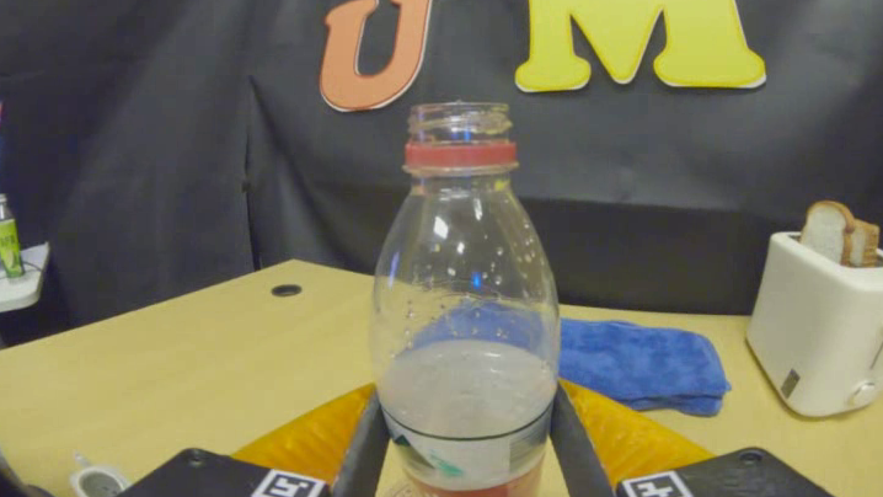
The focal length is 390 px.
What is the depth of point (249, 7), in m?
0.921
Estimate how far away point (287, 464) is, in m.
0.071
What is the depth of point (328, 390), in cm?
35.6
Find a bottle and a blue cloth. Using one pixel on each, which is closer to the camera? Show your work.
Bottle: pixel (463, 281), depth ≈ 9.8 cm
Blue cloth: pixel (653, 367), depth ≈ 36.1 cm
Comparison: 9.8 < 36.1
Answer: bottle
